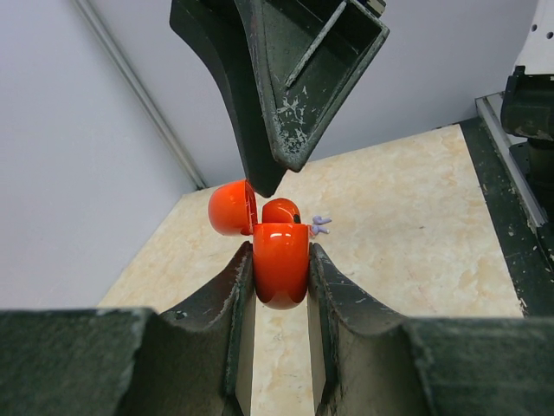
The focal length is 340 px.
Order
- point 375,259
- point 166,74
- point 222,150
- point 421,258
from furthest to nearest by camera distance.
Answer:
point 222,150, point 166,74, point 375,259, point 421,258

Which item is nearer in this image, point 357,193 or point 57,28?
point 357,193

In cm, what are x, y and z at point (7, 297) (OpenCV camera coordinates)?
(-44.8, 14.6, 54.7)

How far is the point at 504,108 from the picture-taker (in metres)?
0.391

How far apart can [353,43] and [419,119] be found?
0.645 metres

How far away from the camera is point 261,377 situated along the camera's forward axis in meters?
0.392

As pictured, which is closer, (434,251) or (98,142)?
(434,251)

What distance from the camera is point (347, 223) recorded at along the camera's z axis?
550mm

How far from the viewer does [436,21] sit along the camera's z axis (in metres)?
0.616

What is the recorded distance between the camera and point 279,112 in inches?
5.34

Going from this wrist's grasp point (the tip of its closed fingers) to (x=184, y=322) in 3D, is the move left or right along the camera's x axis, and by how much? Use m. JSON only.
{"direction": "left", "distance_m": 0.021}

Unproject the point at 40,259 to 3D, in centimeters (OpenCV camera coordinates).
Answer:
(-43.1, 9.1, 59.8)

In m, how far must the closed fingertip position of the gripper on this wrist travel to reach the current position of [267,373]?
0.299

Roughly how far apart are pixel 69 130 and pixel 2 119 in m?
0.117

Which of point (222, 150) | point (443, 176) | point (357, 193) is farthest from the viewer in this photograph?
point (222, 150)

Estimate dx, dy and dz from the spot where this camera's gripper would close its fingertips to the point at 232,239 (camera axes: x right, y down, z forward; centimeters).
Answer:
(-9.6, 4.1, 50.8)

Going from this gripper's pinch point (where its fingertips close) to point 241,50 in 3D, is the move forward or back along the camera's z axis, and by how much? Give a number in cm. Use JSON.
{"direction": "forward", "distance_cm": 3.3}

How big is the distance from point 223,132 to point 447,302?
0.682 meters

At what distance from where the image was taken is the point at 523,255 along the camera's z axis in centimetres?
39.3

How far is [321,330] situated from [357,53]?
0.416 feet

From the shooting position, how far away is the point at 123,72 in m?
0.821

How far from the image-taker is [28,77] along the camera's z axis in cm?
62.8

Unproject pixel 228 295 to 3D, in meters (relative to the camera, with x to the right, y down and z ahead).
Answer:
(-0.014, 0.023, 0.089)

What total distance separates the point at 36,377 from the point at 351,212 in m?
0.553

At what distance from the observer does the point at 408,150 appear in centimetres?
64.8

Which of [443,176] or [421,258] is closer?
[421,258]

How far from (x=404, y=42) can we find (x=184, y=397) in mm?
729
